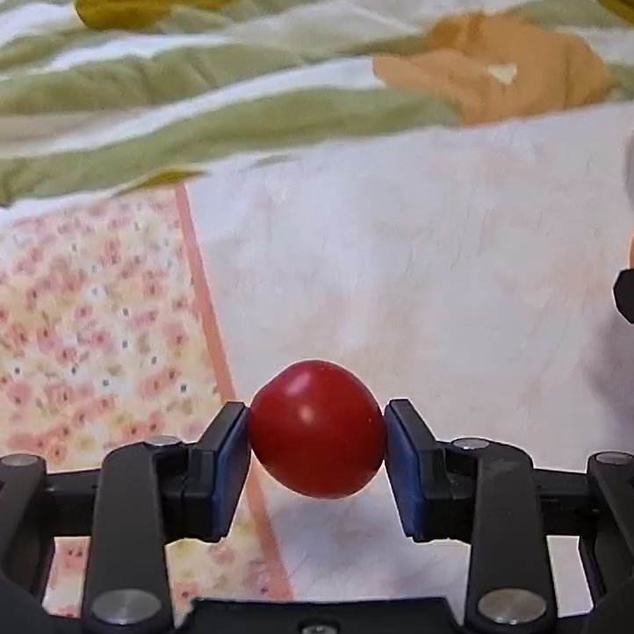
The small red tomato @ <318, 423> is approximately 2.9 centimeters in width.
The small red tomato @ <318, 423> lies at roughly 13.7 centimeters from the camera.
